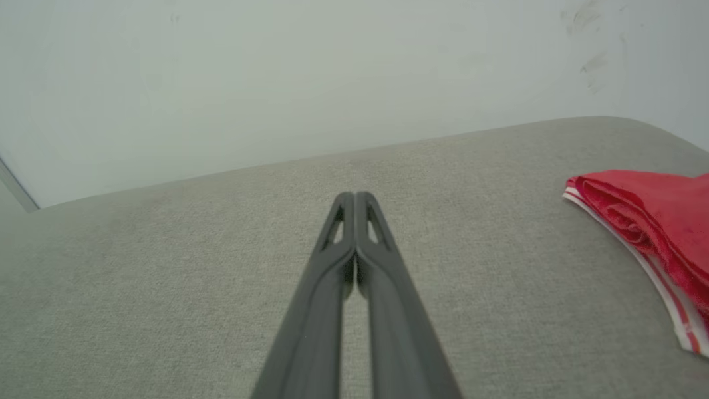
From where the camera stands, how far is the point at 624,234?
0.737ft

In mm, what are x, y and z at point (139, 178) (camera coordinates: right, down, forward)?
(-545, -53, 804)

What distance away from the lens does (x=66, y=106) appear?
2.349 feet

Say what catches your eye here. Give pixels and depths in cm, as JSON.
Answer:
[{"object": "garment", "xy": [692, 246], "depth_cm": 18.1}]

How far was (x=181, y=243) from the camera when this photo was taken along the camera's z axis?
35.0 cm

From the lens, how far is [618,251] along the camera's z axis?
0.776ft

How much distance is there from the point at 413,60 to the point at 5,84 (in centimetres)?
93.5

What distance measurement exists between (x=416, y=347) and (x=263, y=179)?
1.418 ft

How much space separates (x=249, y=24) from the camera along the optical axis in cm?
59.0

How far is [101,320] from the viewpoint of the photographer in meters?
0.275

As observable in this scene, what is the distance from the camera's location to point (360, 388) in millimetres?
195

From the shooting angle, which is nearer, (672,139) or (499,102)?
(672,139)

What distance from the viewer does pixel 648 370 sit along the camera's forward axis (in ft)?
0.573

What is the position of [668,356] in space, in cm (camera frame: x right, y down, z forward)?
(17.5, 8.8, 17.8)

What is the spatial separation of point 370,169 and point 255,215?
6.01 inches

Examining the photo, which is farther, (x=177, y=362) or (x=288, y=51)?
(x=288, y=51)

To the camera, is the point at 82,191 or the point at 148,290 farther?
the point at 82,191

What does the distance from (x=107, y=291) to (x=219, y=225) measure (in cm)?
11.9
